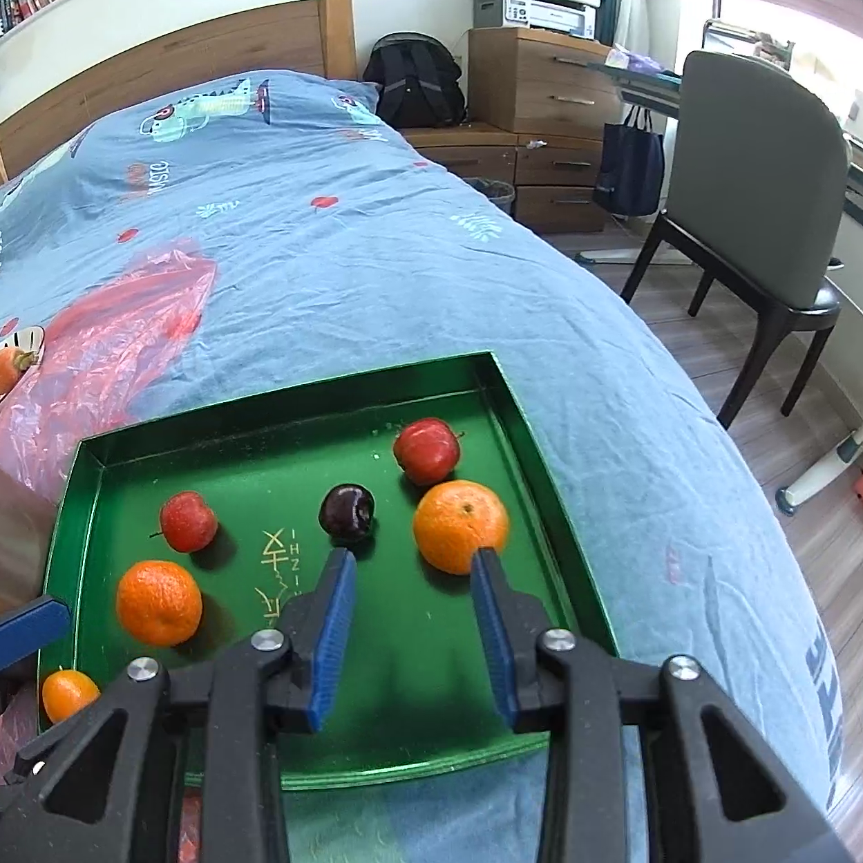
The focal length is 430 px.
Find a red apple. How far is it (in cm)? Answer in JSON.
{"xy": [425, 449], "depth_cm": 21.9}
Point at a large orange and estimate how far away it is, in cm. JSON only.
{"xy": [461, 527], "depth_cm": 18.4}
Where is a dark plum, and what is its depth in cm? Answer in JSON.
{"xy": [347, 513], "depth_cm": 20.5}
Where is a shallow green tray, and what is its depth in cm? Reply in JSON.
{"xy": [79, 509], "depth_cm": 22.2}
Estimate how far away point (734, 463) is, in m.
0.240
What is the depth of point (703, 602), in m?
0.172
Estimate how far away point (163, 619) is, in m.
0.164
